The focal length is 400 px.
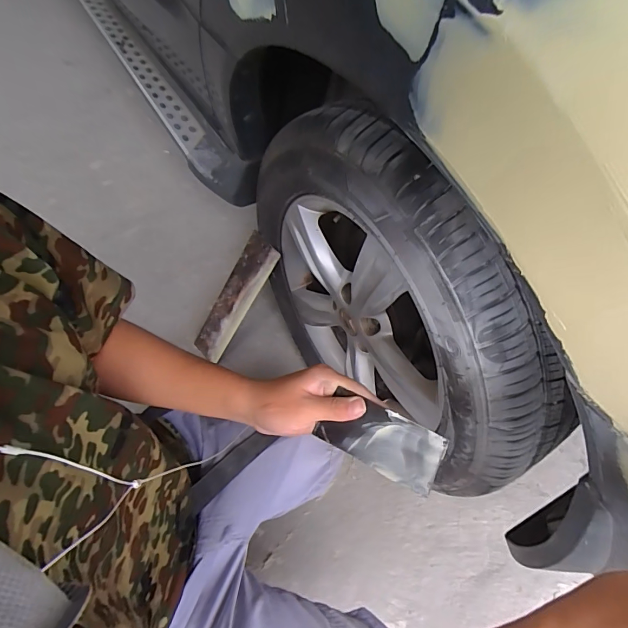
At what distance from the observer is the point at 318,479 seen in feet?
2.469

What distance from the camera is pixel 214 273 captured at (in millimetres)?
1147

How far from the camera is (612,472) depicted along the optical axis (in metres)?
0.317

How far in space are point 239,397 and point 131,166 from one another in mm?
1241

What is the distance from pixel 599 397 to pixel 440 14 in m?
0.275

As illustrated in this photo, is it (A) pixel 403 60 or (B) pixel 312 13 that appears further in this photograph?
(B) pixel 312 13

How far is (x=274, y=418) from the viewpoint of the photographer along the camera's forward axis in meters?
0.379

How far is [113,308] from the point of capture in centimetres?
42.6

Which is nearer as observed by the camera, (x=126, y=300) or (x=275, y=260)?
(x=126, y=300)

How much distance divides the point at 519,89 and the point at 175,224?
1.161 metres

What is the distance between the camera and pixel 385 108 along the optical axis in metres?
0.323

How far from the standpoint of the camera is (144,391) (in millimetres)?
443

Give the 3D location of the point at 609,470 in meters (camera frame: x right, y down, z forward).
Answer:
(0.235, 0.125, 0.318)

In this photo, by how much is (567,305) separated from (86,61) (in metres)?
1.932

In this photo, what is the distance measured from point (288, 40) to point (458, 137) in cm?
22.0

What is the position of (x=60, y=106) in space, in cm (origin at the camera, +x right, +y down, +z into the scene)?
(-95.1, -77.9, 150.0)

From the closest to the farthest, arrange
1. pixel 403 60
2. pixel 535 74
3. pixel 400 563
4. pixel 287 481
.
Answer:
pixel 535 74 → pixel 403 60 → pixel 287 481 → pixel 400 563

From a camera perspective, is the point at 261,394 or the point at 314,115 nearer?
the point at 261,394

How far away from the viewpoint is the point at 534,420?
17.92 inches

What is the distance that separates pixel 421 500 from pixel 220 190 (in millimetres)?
814

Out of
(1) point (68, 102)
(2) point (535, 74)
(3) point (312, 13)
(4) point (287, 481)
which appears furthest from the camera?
(1) point (68, 102)

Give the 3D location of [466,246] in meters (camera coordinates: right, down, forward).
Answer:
(0.157, -0.070, 0.410)

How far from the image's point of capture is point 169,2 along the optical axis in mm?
660
